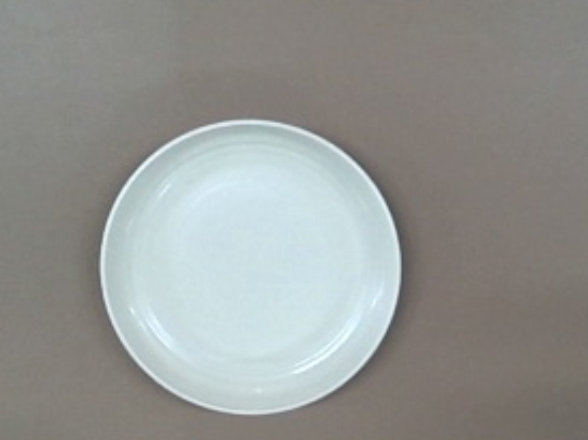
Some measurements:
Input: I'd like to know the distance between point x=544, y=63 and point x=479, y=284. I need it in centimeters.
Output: 15.6 centimeters.
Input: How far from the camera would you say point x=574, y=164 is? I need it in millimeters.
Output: 562 millimeters.
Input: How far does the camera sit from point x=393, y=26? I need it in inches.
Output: 21.9 inches.
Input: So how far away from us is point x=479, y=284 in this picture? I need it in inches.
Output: 22.6 inches.
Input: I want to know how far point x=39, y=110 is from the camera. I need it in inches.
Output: 22.3 inches.
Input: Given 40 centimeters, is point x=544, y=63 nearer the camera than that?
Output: No.
